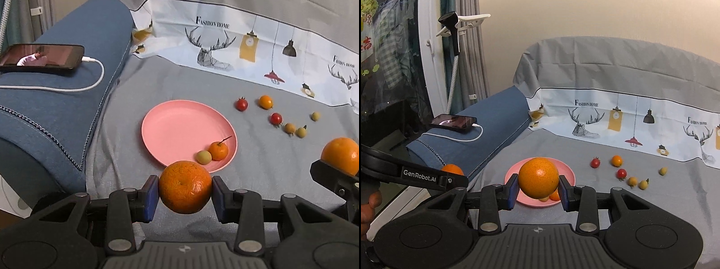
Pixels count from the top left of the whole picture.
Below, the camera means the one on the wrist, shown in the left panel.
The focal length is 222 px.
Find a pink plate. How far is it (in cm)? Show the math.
Position in the image: (181, 130)
Opposite edges: (141, 126), (237, 143)
Size in the image = √((237 - 141)² + (143 - 126)²) = 97 px
Actual size ≈ 20.2 cm
Depth = focal length × actual size / size in the image = 222 × 20.2 / 97 = 46.2 cm
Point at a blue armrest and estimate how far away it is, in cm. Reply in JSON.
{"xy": [73, 94], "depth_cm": 31.4}
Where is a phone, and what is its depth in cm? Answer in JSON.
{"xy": [40, 59], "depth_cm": 29.9}
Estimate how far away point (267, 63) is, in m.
0.759
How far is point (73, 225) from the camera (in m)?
0.066
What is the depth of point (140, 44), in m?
0.721
